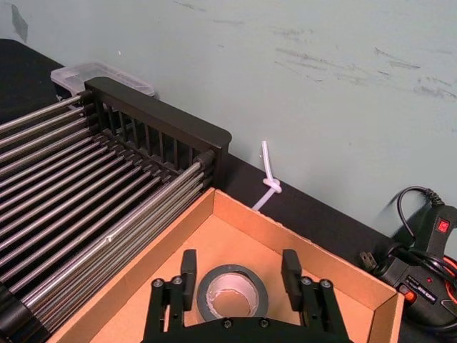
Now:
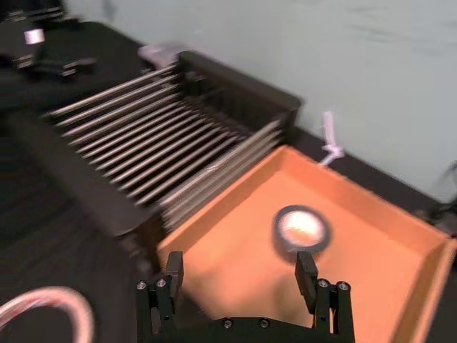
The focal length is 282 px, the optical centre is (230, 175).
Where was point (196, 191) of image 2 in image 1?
[87, 272]
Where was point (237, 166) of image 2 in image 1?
[151, 224]
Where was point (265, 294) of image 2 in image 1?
out of view
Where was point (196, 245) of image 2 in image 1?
[101, 332]
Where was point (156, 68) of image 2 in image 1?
[70, 94]
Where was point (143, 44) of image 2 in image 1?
[58, 66]
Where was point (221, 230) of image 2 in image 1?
[136, 305]
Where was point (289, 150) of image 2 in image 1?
[219, 193]
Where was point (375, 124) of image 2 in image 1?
[313, 155]
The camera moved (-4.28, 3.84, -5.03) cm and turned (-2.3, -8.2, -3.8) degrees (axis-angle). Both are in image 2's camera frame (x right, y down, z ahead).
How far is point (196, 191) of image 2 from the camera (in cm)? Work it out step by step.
Same point in image 1: (87, 272)
Lens distortion: small
With the camera's turn undone = (87, 272) rotated by (2.3, 8.2, 3.8) degrees = (131, 246)
Parallax in x = 131 - 196 = -65 px
Pixels from centre = 131 - 230 = -99 px
Depth = (focal length * move right - pixels from centre * move ahead) / parallax = (282 * (-4.28) - (-99) * (-5.03)) / (-65) = (-1206.96 - 497.97) / (-65) = -1704.93 / (-65) = 26.2 cm
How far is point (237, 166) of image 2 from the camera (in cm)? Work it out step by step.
Same point in image 1: (151, 224)
Lens distortion: small
With the camera's turn undone = (151, 224) rotated by (2.3, 8.2, 3.8) degrees = (191, 207)
Parallax in x = 191 - 237 = -46 px
Pixels from centre = 191 - 230 = -39 px
Depth = (focal length * move right - pixels from centre * move ahead) / parallax = (282 * (-4.28) - (-39) * (-5.03)) / (-46) = (-1206.96 - 196.17) / (-46) = -1403.13 / (-46) = 30.5 cm
